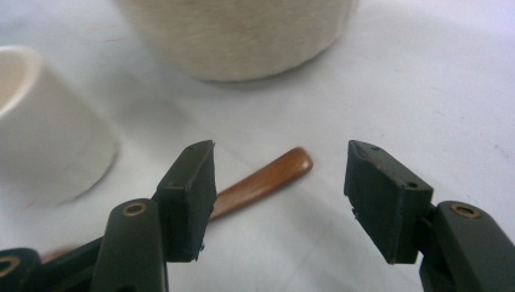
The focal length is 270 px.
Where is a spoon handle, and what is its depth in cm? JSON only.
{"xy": [267, 177], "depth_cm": 14.4}
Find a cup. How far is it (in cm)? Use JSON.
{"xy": [49, 151], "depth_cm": 12.9}
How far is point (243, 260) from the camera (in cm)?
12.9
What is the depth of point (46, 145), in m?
0.126
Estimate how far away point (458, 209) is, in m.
0.065
